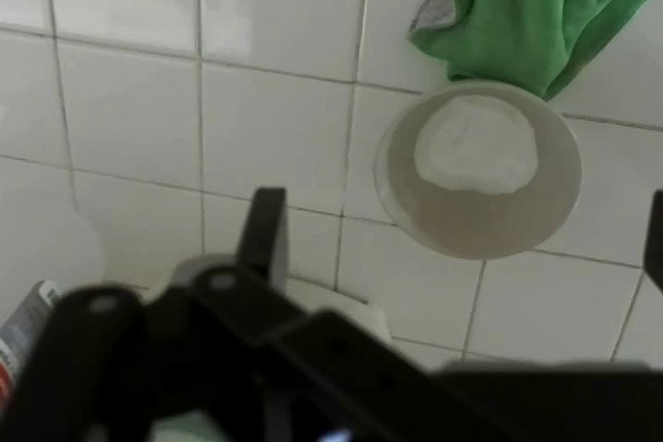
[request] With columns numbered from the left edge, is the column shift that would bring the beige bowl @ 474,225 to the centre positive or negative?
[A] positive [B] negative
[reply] B
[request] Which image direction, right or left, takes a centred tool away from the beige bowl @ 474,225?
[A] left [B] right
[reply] A
